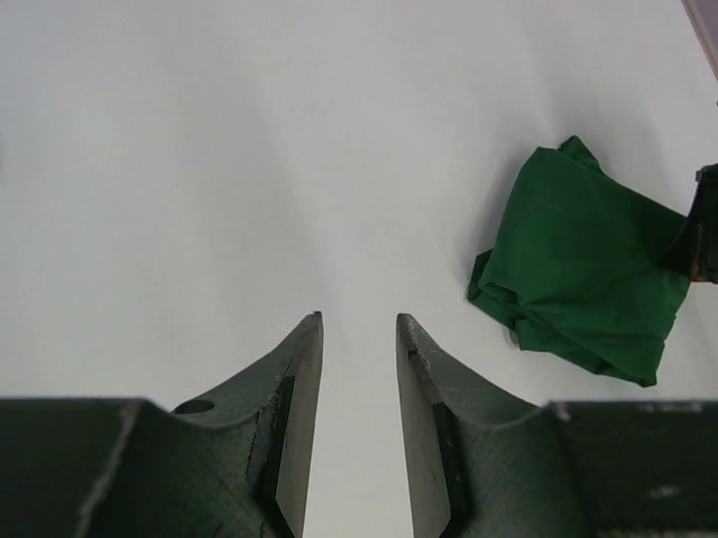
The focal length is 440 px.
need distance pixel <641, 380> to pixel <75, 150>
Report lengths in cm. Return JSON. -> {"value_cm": 59.2}
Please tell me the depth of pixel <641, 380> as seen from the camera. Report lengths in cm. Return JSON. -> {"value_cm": 44.4}
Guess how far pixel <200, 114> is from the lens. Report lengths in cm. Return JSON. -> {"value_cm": 42.8}
